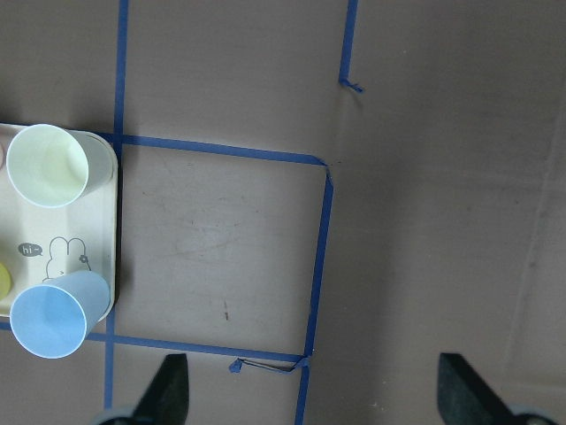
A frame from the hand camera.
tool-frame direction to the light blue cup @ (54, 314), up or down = down
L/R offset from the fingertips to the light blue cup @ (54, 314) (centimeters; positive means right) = -27.2
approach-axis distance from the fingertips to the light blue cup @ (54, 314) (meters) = 0.286
